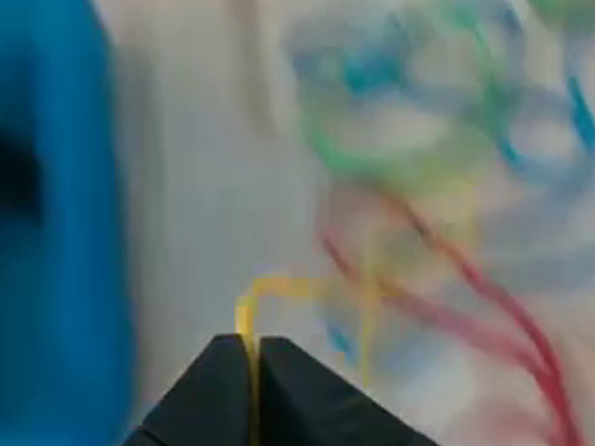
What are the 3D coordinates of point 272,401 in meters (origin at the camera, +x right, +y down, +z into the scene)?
(-0.003, 0.021, 0.088)

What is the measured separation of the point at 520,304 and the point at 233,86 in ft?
0.39

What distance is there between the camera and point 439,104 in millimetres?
243

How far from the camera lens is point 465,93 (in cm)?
24.3

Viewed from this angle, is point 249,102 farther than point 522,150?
Yes

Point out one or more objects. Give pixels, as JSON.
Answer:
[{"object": "thin yellow rubber band", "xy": [249, 311]}]

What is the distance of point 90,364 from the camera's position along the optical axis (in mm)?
170

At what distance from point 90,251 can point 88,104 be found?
0.180ft

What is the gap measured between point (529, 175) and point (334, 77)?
0.07m

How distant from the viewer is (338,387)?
8.8cm

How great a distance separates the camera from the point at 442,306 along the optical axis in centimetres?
21.6

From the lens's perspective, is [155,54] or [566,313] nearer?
[566,313]

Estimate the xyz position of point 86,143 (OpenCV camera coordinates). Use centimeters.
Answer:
(-6.1, -2.3, 20.8)

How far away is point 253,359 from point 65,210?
0.327ft

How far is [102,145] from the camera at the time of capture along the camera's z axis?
0.23 meters

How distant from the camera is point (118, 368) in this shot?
0.646 ft

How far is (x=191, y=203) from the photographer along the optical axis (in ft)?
0.81

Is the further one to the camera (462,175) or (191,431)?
(462,175)
